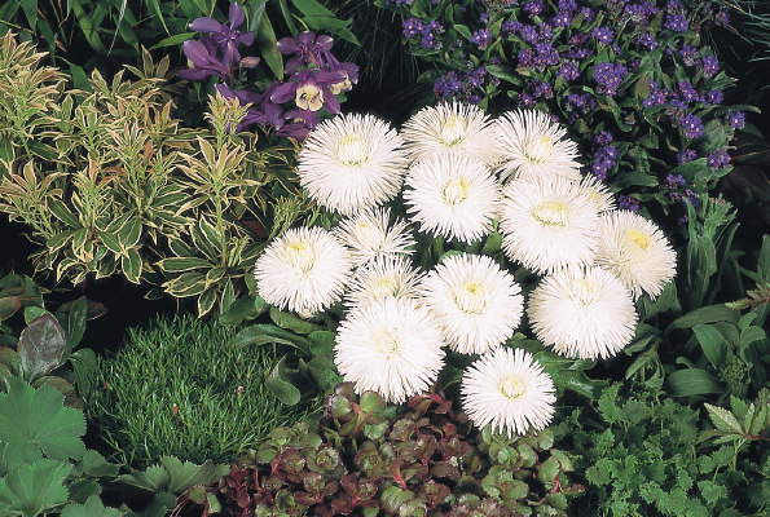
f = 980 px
For a two-finger grasp, how wide is the white daisy flower at x=352, y=163?
A) 51 millimeters B) 24 millimeters
A

Edge to edge, how wide is the clump of white daisies at x=465, y=286?
A) 358 millimeters B) 173 millimeters C) 740 millimeters
B

What's the straight distance from the mossy green plant at x=187, y=393 over to the white daisy flower at x=352, y=163?
A) 146 millimeters B) 83 millimeters C) 256 millimeters D) 47 millimeters
A

Report the point-to-point distance between the serrated green leaf at x=190, y=473 and the green leaf at x=271, y=336.
A) 41 millimeters B) 85 millimeters
B

Tell me how long the mossy green plant at x=187, y=393 is, end to end.
A) 193 millimeters B) 329 millimeters C) 113 millimeters
C

